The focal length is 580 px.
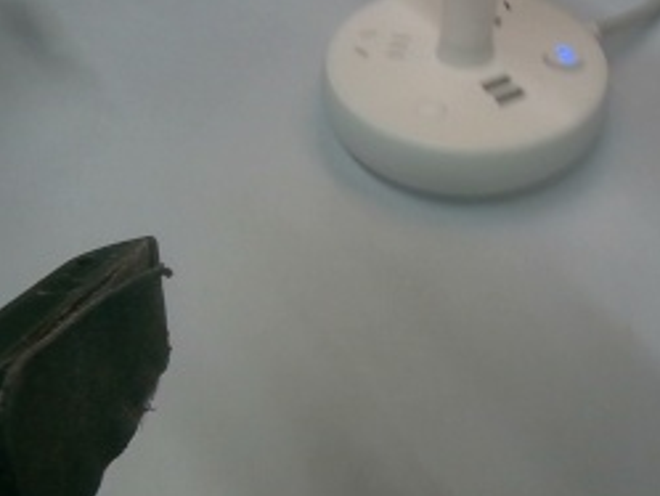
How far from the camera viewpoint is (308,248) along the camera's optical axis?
21.5cm

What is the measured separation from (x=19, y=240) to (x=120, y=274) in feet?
0.566

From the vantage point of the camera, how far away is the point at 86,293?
76mm

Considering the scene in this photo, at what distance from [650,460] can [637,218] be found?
9.2 cm

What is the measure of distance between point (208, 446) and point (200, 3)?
0.250 meters

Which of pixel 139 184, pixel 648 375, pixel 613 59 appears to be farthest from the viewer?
pixel 613 59

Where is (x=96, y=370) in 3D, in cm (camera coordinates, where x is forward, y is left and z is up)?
(7.4, 2.8, -1.5)

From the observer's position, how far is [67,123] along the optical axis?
27.1cm

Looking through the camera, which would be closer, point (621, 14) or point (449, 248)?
point (449, 248)

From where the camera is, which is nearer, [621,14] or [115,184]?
[115,184]

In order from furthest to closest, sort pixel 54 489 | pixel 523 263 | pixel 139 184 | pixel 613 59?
pixel 613 59
pixel 139 184
pixel 523 263
pixel 54 489

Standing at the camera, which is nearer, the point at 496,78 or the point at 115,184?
the point at 496,78

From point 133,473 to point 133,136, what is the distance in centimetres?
14.8

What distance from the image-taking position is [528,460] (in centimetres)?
16.1

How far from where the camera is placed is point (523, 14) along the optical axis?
24.3cm

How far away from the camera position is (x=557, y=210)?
0.703 feet

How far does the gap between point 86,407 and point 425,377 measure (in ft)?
0.409

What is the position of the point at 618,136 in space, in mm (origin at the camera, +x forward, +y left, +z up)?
(235, -124, 48)

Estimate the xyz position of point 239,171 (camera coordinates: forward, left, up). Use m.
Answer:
(0.242, 0.037, 0.032)

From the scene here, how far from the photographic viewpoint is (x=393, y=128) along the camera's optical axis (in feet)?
0.681

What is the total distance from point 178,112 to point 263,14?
86mm

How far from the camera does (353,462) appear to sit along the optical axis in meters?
0.167

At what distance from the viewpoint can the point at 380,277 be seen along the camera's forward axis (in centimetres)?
20.4
